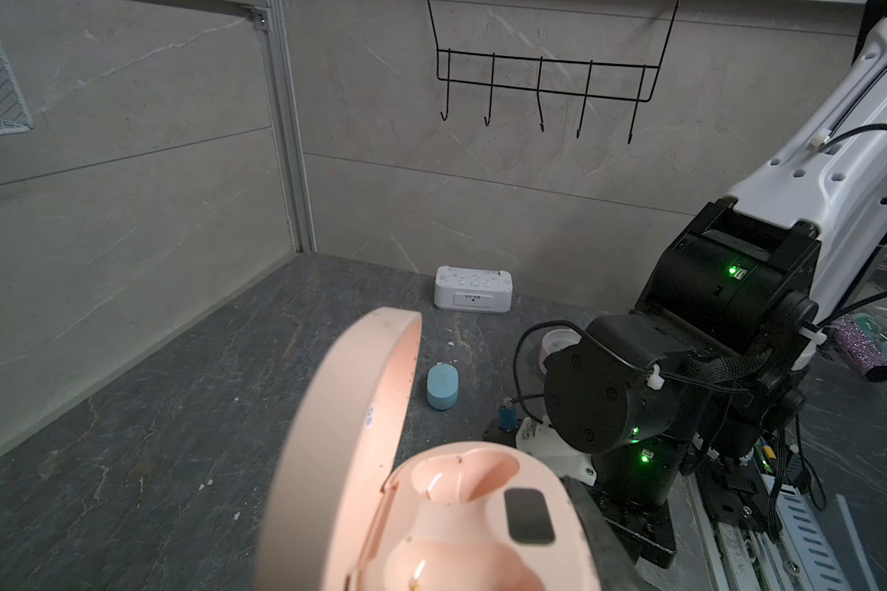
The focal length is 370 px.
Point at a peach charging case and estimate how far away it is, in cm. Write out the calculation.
Pixel: (399, 541)
Opposite edges: (274, 477), (556, 477)
Apparent span = 556 - 274 = 282 px
Real span ~ 5.5 cm
Distance from the camera = focal length * real span / apparent span = 370 * 5.5 / 282 = 7.2 cm
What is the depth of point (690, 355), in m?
0.21
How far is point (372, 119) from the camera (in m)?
0.71
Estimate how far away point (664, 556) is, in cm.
24.1
